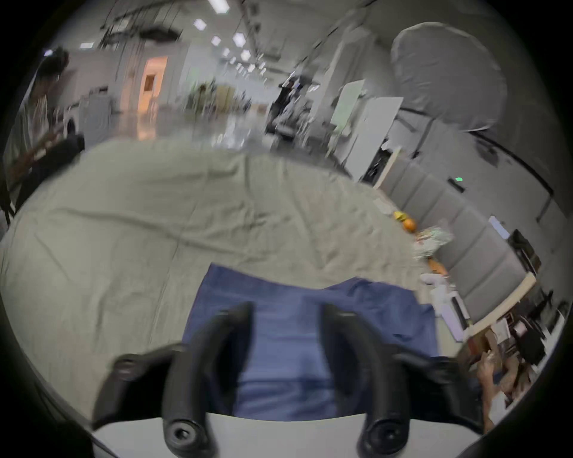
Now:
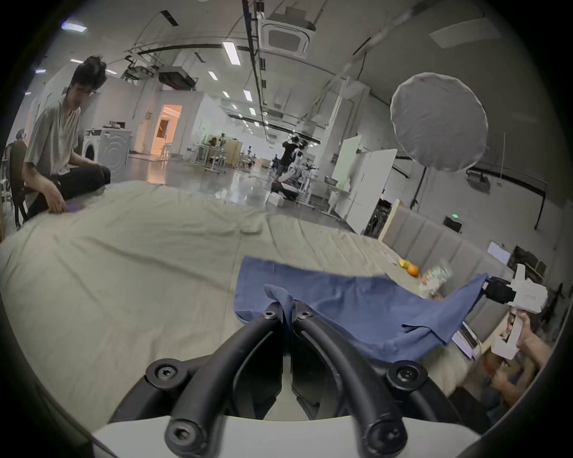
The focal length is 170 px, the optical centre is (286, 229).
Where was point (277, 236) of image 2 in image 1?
[252, 176]
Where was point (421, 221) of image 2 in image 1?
[423, 174]
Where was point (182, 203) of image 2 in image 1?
[154, 152]
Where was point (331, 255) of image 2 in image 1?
[315, 198]
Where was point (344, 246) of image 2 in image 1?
[332, 189]
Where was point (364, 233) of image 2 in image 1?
[362, 180]
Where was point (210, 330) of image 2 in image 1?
[151, 285]
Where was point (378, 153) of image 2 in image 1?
[382, 100]
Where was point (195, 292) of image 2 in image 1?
[144, 244]
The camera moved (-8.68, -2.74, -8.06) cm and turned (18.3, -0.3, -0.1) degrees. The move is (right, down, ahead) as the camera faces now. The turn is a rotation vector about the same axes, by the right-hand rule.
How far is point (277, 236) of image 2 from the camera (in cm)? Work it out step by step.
In image 1: (252, 176)
Lens distortion: small
Without the rotation = (252, 176) rotated by (-18.3, 0.3, 0.1) degrees = (254, 232)
Parallax in x = 254 - 277 = -23 px
Pixels from centre = 254 - 286 = -32 px
Depth = (focal length * move right - pixels from centre * move ahead) / parallax = (170 * (-8.68) - (-32) * (-8.06)) / (-23) = (-1475.6 - 257.92) / (-23) = -1733.52 / (-23) = 75.4 cm
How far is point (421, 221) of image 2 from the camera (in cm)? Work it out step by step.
In image 1: (423, 174)
Lens distortion: too large to triangulate
Depth by eye ≈ 93.1 cm
